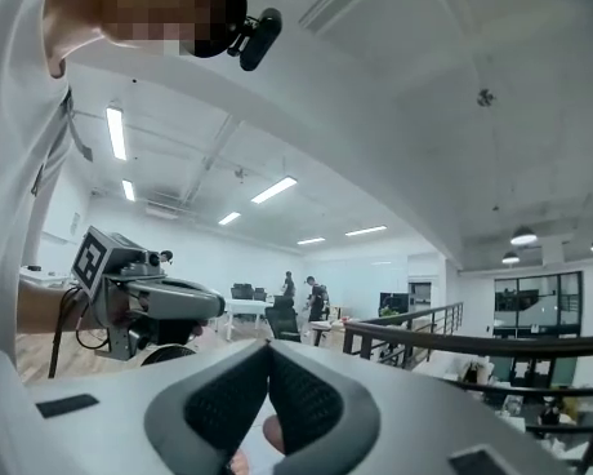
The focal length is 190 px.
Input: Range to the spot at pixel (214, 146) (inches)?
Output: 124.7 in.
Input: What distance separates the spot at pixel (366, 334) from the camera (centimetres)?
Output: 120.2 cm.
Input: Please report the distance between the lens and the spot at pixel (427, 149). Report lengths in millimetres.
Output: 2470 mm.
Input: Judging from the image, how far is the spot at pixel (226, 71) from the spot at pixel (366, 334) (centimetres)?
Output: 179.9 cm.
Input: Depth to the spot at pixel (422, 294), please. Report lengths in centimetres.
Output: 426.9 cm.
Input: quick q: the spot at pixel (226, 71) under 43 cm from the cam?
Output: No.
